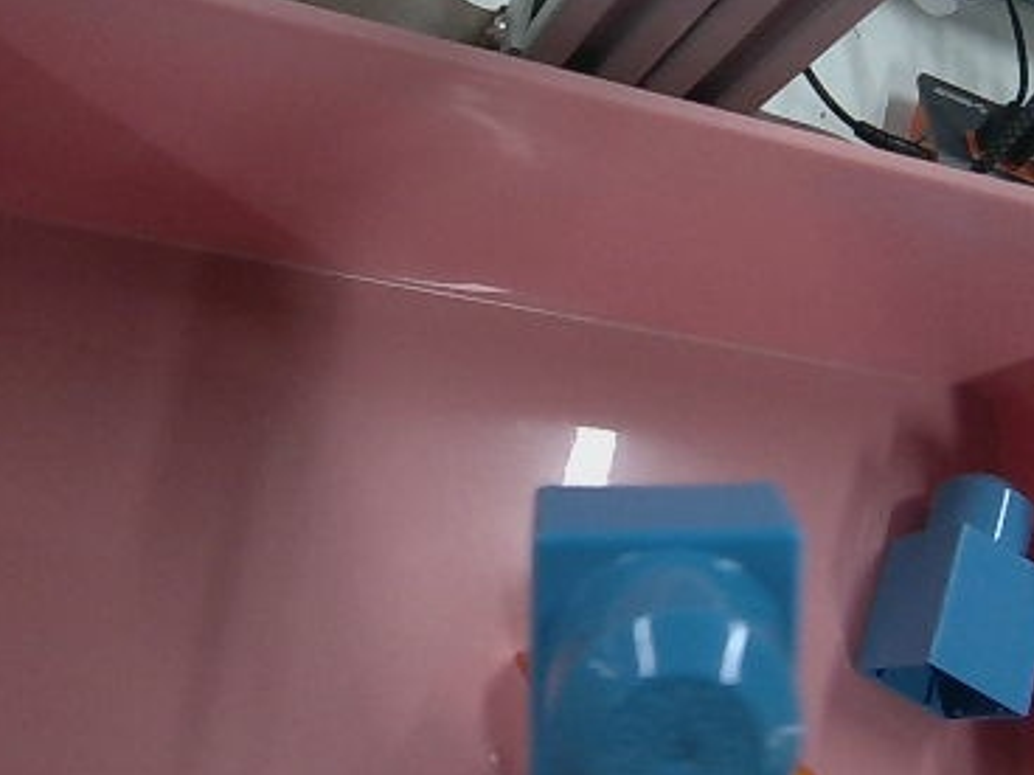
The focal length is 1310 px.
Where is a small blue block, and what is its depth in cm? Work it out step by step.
Pixel: (959, 610)
Edges: (938, 712), (991, 476)
Apparent size = sqrt((991 - 938)^2 + (712 - 476)^2) = 242 px
Physical size ≈ 6.3 cm
Distance from the camera = focal length * physical size / apparent size = 1310 * 6.3 / 242 = 34.1 cm
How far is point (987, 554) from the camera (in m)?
0.33
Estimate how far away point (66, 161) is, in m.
0.27
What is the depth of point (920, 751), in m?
0.34
